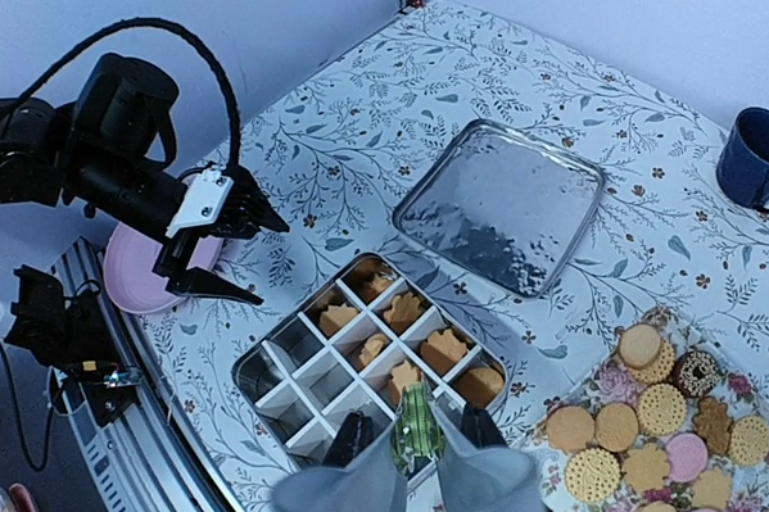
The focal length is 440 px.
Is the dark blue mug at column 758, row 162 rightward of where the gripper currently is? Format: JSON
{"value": true}
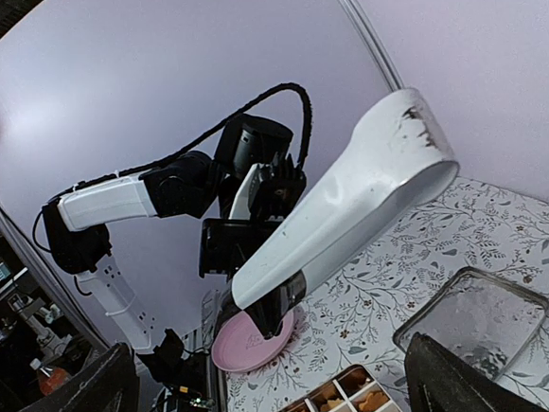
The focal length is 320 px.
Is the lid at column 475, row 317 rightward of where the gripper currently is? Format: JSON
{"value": true}
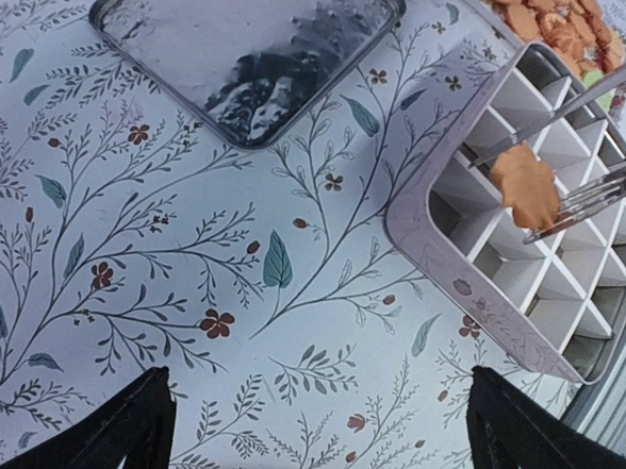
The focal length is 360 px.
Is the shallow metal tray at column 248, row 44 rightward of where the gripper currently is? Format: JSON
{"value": false}
